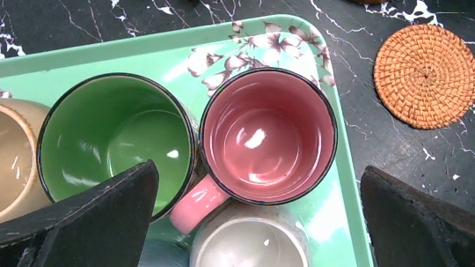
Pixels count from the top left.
(1) Tell me how wide the woven coaster at (427,70) is.
1. 6.9 cm 2. 10.5 cm
Solution: 2. 10.5 cm
(2) how far apart the cream mug at (14,143) and the green cup at (115,121)
1. 9.2 cm 2. 18.1 cm
Solution: 1. 9.2 cm
(3) I'd like the distance from the camera to the green cup at (115,121).
1. 15.8 cm 2. 29.8 cm
Solution: 2. 29.8 cm
